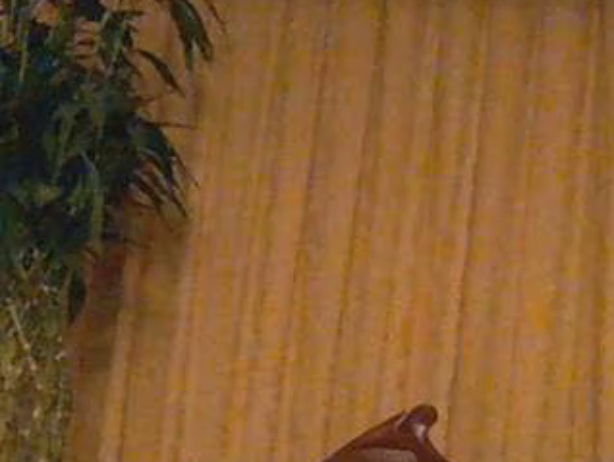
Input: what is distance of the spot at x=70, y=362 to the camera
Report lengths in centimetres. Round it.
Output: 250 centimetres
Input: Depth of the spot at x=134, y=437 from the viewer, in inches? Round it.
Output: 98 inches
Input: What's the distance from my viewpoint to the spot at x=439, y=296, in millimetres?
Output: 2393 millimetres
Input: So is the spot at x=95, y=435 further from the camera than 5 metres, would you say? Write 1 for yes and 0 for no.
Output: 0
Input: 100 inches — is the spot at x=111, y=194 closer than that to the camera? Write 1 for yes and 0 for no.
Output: 1
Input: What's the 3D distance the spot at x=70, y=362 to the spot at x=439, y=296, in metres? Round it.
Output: 1.22 metres
